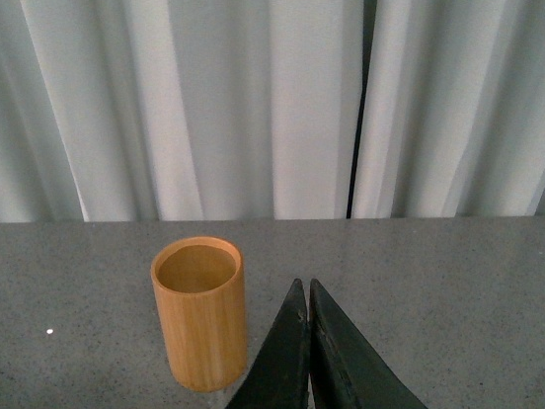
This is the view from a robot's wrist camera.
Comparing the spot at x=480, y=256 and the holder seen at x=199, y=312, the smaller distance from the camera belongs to the holder seen at x=199, y=312.
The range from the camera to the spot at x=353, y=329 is 81 millimetres.
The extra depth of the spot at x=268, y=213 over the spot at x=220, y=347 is 326 millimetres.
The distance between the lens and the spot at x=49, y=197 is 678 millimetres.
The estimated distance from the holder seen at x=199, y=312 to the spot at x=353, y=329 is 260 millimetres.
